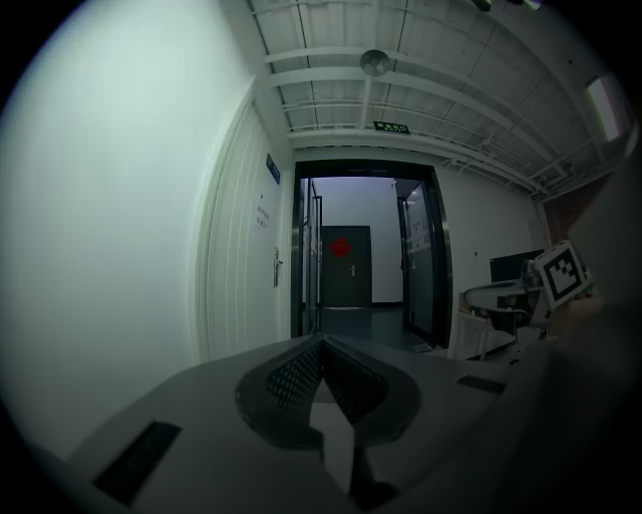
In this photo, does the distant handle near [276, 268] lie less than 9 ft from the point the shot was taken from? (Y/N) Y
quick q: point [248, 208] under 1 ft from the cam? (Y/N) N
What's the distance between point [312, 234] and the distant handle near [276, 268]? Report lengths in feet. 3.0
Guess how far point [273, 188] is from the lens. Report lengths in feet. 3.7
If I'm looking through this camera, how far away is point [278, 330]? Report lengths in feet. 3.9
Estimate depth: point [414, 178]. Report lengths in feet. 6.0
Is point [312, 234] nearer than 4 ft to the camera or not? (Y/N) N
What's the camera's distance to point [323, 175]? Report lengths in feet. 6.4
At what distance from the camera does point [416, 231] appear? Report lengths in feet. 6.5
